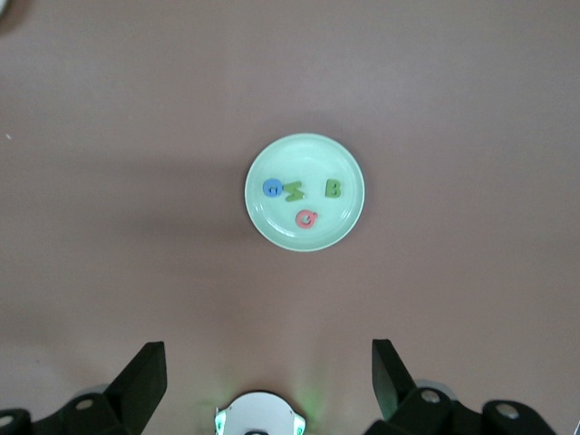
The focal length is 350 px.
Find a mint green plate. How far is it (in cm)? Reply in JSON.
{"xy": [304, 183], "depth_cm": 59.9}
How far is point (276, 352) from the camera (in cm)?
69.3
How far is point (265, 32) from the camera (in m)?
0.54
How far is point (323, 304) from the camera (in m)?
0.66
